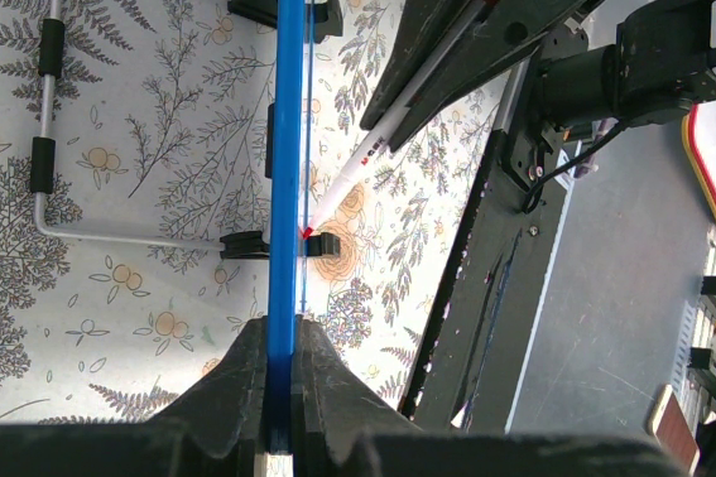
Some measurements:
Prompt: How far is the marker at (373, 147) laterally from where the fingertips are? Reply in plain English.
Response: 3.7 cm to the right, more or less.

Prompt: What's the approach-axis offset to the marker at (373, 147) from the fingertips? Reply in plain English.
Response: 11.5 cm along the approach axis.

